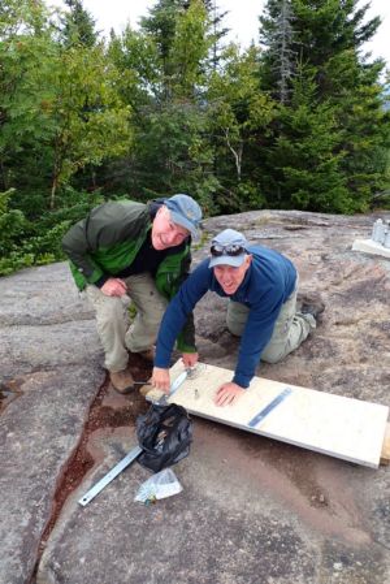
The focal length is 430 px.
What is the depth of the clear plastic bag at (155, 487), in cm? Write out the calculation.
Edges: (134, 500), (178, 480)
Real size across the view ~ 29.8 cm
Apparent size = sqrt((178 - 134)**2 + (500 - 480)**2) = 48 px
Depth = focal length * real size / apparent size = 430 * 29.8 / 48 = 267.0 cm
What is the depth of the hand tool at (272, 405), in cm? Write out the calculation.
Edges: (249, 427), (290, 388)
Real size across the view ~ 39.8 cm
Apparent size = sqrt((290 - 249)**2 + (427 - 388)**2) = 57 px
Depth = focal length * real size / apparent size = 430 * 39.8 / 57 = 300.2 cm
